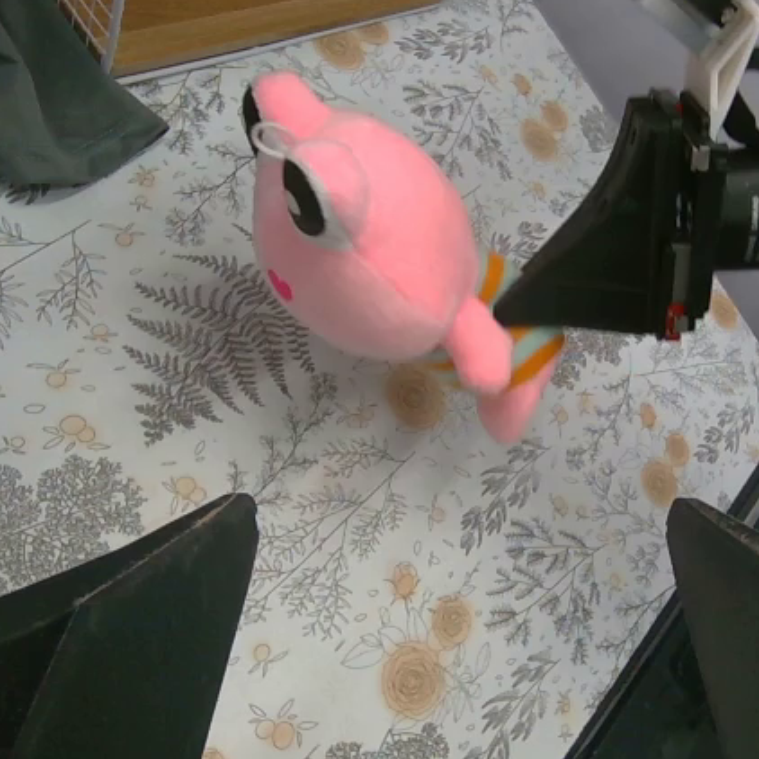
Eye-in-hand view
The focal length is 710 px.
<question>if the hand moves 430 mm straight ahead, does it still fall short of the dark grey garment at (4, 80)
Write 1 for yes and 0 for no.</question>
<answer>0</answer>
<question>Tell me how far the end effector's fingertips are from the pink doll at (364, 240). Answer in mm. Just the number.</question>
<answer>157</answer>
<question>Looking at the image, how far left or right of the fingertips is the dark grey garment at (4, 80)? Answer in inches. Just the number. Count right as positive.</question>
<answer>-8.8</answer>
